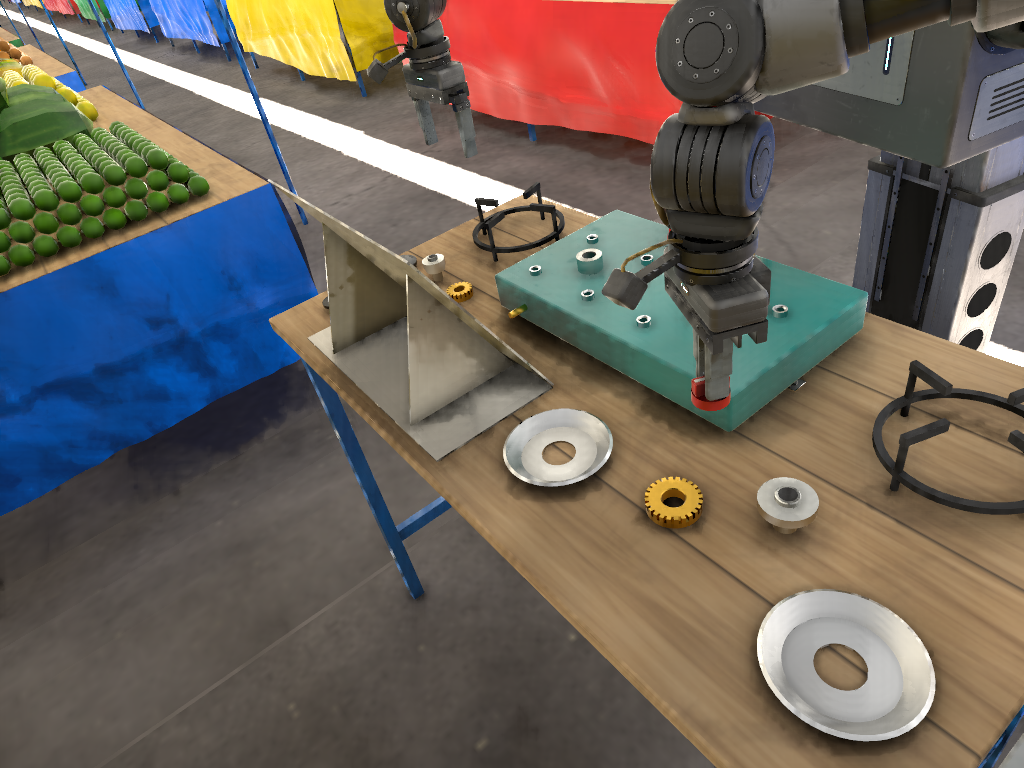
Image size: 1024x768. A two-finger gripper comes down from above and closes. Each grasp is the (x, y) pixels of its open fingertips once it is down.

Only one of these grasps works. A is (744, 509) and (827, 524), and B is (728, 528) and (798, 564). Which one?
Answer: A

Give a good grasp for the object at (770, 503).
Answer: [[745, 508], [827, 521]]

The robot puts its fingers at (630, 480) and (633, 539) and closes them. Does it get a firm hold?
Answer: No

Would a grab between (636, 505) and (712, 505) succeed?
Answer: Yes

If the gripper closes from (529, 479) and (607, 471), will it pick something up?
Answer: No

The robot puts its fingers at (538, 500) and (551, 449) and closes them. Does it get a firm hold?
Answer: Yes

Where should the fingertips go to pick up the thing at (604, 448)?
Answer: [[540, 501], [552, 448]]

